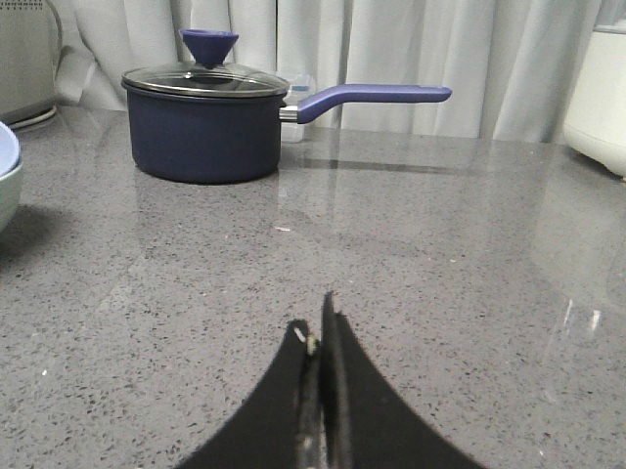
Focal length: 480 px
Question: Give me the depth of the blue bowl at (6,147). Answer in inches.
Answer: 13.9 inches

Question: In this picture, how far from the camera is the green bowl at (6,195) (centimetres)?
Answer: 30.4 centimetres

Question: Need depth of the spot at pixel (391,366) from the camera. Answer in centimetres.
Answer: 24.4 centimetres

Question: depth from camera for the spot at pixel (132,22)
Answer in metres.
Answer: 0.681 metres

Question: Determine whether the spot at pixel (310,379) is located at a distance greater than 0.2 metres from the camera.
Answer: no

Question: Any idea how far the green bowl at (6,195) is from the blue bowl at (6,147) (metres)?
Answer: 0.070 metres

